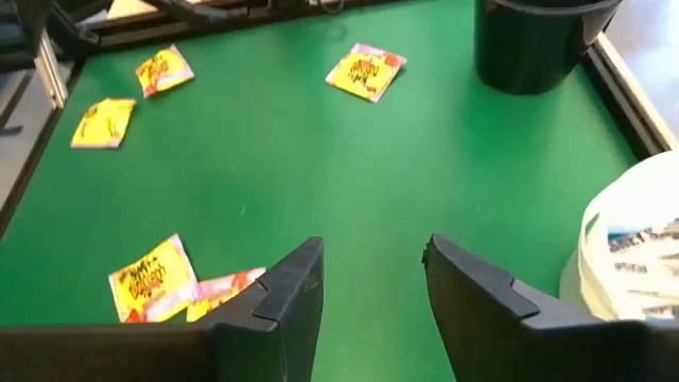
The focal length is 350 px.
The in-plane displacement between the gripper axis and the black bucket near (x=534, y=33) amounts to 0.17 m right and 0.08 m up.
Along the tool axis, the black bucket near (x=534, y=33) sits beyond the tool tip by 0.26 m.
